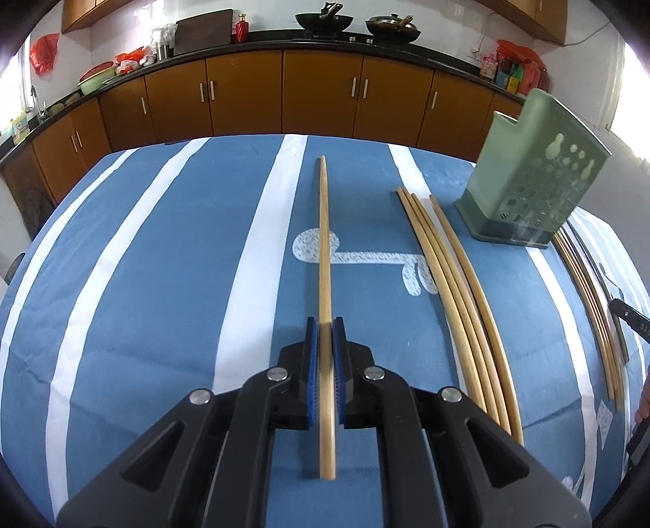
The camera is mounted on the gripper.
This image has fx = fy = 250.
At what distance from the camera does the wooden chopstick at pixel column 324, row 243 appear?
About 16.5 cm.

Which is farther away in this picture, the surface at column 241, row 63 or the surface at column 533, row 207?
The surface at column 241, row 63.

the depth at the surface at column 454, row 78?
About 92.0 cm.

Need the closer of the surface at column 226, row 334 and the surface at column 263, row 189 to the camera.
The surface at column 226, row 334.

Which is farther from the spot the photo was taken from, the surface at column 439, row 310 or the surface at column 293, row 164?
The surface at column 293, row 164.

